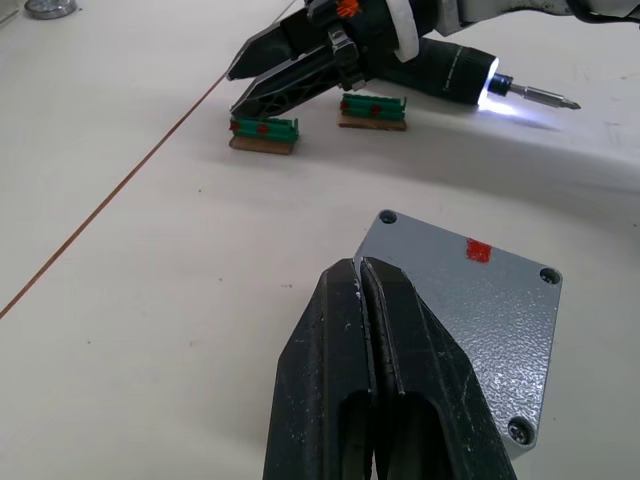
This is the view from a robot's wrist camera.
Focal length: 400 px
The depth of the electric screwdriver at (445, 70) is 11.7 inches.
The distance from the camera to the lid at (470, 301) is 5.6 inches.
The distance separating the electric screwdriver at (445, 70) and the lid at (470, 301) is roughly 8.6 inches.
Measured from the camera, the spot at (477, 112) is 12.1 inches away.
